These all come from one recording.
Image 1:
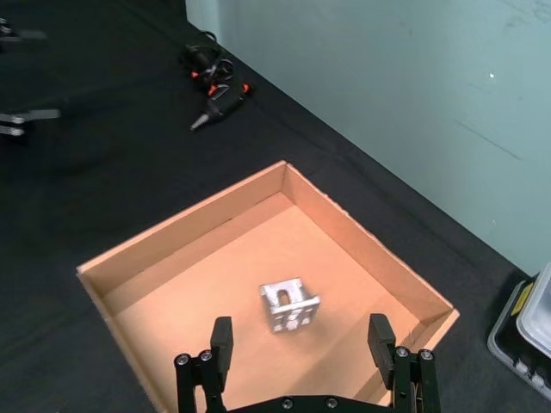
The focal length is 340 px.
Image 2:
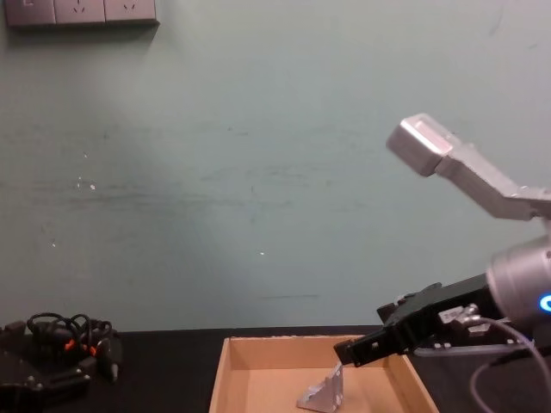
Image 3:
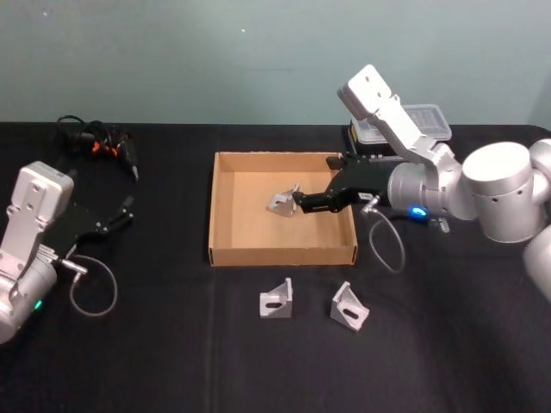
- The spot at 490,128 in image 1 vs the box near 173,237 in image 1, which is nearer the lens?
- The box near 173,237 in image 1 is closer to the camera.
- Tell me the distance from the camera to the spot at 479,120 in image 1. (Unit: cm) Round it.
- 55 cm, roughly.
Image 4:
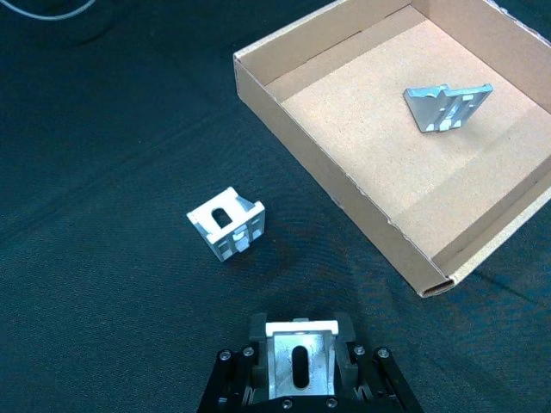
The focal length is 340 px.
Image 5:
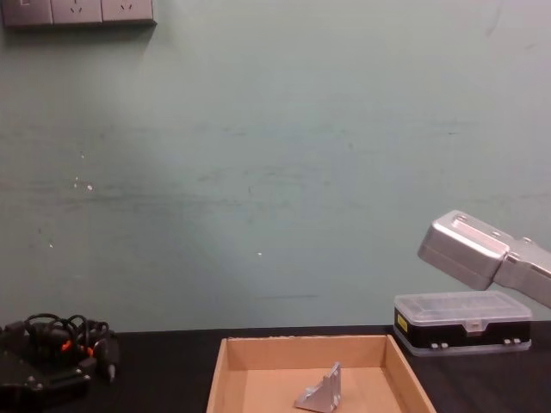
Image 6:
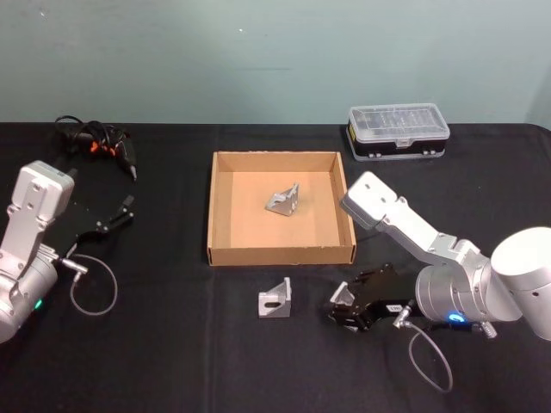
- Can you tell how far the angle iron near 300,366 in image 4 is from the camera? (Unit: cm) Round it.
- Close to 15 cm.
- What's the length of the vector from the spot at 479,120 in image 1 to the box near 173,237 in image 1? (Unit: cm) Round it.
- ~53 cm
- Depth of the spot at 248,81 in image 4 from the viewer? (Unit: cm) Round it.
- 24 cm.
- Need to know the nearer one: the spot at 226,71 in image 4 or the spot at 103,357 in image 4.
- The spot at 103,357 in image 4 is the nearer one.
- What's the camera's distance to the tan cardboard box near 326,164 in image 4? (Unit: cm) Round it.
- Maybe 21 cm.
